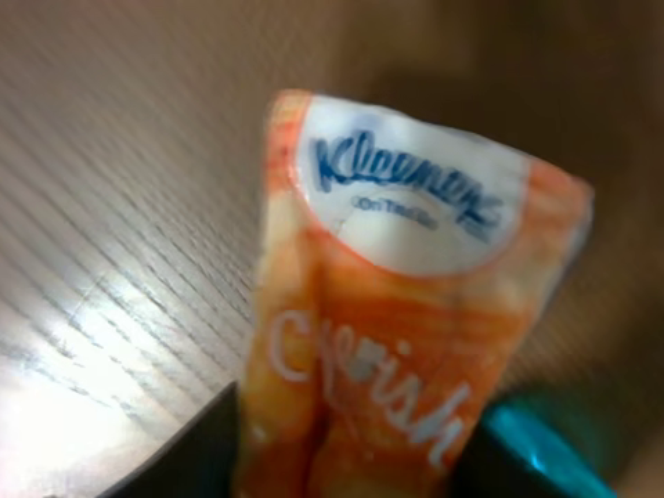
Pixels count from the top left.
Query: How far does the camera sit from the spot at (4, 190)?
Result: about 0.131 m
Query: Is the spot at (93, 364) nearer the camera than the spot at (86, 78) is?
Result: no
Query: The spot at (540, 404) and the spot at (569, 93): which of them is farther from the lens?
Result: the spot at (540, 404)
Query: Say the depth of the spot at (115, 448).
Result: about 0.157 m
